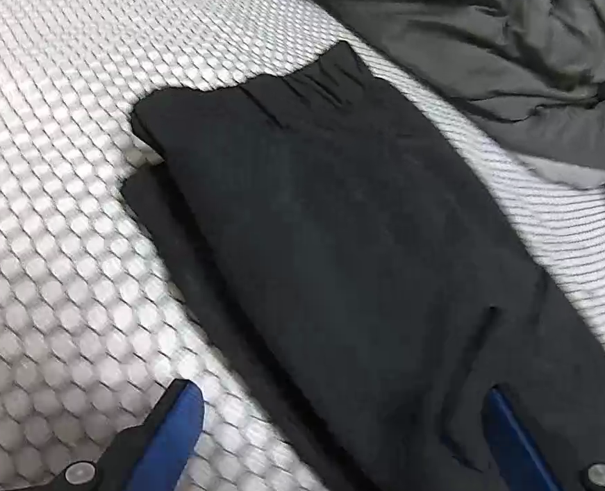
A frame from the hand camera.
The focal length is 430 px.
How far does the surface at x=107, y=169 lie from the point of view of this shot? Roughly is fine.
165 mm
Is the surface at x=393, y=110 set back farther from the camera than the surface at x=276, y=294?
yes
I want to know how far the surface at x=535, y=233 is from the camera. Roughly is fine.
341 mm
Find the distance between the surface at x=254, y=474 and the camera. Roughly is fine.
125 mm
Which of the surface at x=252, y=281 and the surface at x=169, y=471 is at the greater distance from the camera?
the surface at x=252, y=281
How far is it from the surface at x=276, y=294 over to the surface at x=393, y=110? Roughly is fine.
175 mm
